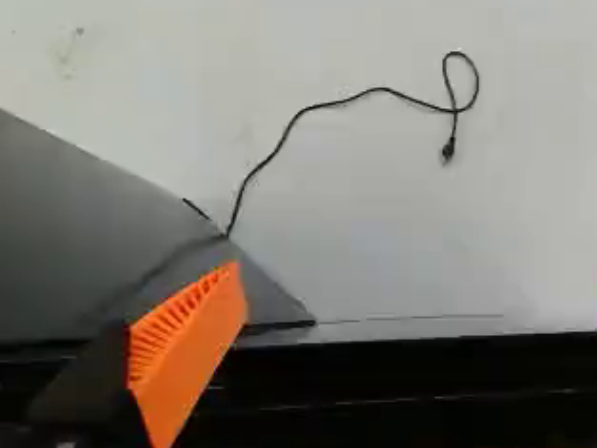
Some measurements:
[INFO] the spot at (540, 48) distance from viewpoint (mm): 994
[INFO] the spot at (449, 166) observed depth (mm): 998
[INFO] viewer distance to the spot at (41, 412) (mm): 129
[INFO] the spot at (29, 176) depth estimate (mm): 514
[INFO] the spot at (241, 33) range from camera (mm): 1193
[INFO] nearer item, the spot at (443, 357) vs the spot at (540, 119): spot at (443, 357)
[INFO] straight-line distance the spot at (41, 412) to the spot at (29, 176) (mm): 437
